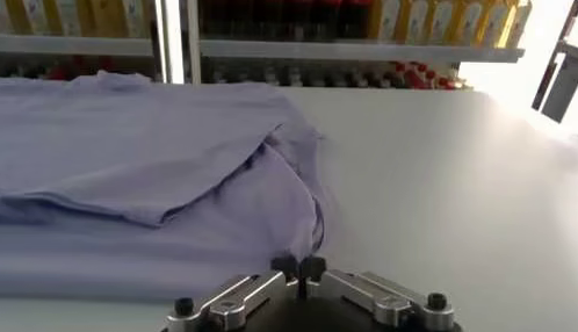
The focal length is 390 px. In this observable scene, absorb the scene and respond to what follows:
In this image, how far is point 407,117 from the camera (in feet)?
1.435

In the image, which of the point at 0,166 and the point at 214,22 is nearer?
the point at 0,166

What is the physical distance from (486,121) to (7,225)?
0.472 m

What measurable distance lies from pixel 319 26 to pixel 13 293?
921 mm

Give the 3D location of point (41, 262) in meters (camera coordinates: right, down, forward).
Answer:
(-0.137, 0.054, 0.210)

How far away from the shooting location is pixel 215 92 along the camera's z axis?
46.2cm

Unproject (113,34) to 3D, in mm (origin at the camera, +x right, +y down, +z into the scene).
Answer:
(-423, -316, 932)

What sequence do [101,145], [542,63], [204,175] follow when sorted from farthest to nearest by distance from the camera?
[542,63]
[101,145]
[204,175]

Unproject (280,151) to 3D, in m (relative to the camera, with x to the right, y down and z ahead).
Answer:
(-0.008, -0.012, 0.333)

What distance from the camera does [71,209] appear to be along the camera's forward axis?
0.263 m

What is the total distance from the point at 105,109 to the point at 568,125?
2343mm

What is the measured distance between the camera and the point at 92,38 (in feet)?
2.961

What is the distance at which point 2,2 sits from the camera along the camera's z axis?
2.839 feet

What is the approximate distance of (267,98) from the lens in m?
0.449

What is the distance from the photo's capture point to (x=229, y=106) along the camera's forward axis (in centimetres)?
42.9

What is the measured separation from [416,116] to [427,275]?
9.86 inches

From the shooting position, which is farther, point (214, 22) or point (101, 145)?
point (214, 22)

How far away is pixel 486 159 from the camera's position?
369 mm

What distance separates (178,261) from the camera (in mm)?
245

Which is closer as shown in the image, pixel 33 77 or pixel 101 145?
pixel 101 145

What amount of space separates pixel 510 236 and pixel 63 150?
356mm

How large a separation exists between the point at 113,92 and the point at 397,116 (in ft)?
1.077

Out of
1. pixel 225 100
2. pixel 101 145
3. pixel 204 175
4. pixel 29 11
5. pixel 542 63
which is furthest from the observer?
pixel 542 63
